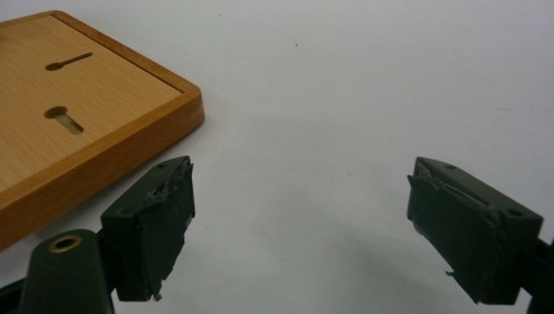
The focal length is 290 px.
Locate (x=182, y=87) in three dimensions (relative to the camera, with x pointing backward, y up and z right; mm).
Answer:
(-155, 38, -52)

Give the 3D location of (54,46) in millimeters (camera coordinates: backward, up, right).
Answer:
(-193, 75, -152)

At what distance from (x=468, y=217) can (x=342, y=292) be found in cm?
6.0

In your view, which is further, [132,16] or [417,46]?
[132,16]

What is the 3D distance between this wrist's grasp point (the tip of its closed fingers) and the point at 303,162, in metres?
0.04

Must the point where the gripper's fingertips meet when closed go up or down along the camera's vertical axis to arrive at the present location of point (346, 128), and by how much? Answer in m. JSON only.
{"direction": "up", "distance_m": 0.022}

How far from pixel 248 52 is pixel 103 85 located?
98 mm

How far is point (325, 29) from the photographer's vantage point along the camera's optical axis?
0.22 meters

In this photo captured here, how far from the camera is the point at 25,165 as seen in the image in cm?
13.1

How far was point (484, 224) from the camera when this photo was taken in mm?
64

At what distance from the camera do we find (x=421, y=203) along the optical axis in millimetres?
84

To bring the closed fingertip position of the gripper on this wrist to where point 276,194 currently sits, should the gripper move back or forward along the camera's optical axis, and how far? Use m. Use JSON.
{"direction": "forward", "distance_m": 0.025}

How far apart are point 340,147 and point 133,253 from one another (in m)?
0.11

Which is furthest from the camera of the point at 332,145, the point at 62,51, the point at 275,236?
the point at 62,51

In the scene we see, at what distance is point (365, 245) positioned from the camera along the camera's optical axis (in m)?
0.12

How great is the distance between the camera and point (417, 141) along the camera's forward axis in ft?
0.49

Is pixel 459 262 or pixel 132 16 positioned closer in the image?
pixel 459 262

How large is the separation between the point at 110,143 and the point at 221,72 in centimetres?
9.3

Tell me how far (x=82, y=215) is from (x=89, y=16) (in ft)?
0.71

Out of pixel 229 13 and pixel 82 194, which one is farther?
pixel 229 13

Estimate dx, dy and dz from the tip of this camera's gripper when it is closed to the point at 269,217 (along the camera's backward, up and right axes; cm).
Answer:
(-1.8, -2.1, -1.2)

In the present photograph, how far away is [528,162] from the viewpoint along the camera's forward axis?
5.42 inches

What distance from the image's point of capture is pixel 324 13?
0.23 metres

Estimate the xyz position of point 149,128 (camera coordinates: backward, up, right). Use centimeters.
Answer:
(-13.8, 1.4, -6.2)

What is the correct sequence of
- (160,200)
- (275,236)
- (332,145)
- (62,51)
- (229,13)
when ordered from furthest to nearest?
1. (229,13)
2. (62,51)
3. (332,145)
4. (275,236)
5. (160,200)

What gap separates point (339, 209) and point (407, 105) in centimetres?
8.0

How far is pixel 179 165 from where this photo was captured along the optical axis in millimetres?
85
